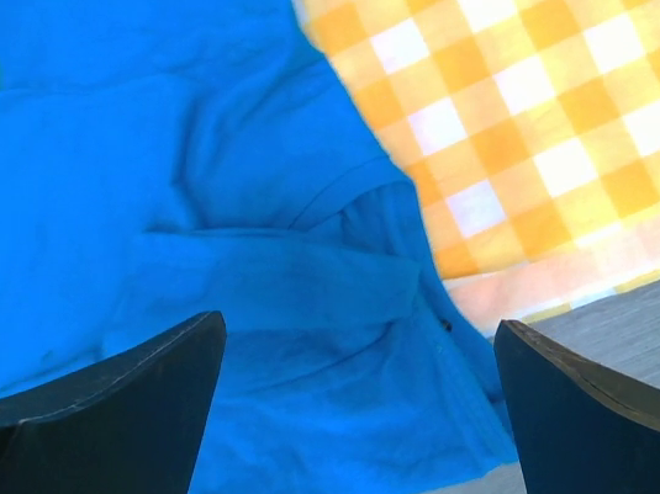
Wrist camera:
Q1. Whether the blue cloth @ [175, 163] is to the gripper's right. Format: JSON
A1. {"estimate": false}

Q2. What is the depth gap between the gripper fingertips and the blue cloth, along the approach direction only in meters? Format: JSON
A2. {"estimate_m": 0.139}

